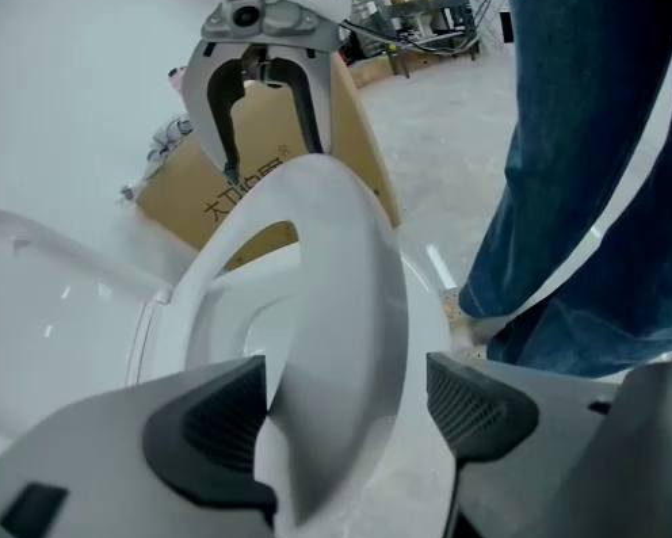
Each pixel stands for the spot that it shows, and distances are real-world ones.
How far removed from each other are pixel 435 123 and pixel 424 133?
0.481ft

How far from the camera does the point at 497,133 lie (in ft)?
2.788

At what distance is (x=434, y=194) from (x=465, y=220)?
19.6 centimetres

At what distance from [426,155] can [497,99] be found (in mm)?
1001

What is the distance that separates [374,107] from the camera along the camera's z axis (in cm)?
143.4

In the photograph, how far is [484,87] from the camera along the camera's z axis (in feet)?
3.715

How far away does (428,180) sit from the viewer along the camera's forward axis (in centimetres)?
86.9

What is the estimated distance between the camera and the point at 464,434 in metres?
0.054

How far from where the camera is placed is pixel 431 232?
748mm

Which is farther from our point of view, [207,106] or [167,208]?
[167,208]

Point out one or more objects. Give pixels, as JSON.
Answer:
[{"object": "toilet seat", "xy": [324, 270]}]

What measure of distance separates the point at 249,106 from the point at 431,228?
0.735m

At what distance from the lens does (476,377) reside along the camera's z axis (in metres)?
0.052

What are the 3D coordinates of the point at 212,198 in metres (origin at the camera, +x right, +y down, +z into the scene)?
(-0.409, -0.226, 0.599)

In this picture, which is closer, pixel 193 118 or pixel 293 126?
pixel 193 118

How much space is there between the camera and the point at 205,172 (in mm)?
522

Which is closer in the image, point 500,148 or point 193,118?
point 193,118

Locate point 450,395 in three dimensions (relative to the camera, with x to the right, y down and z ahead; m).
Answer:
(0.042, 0.048, 0.063)
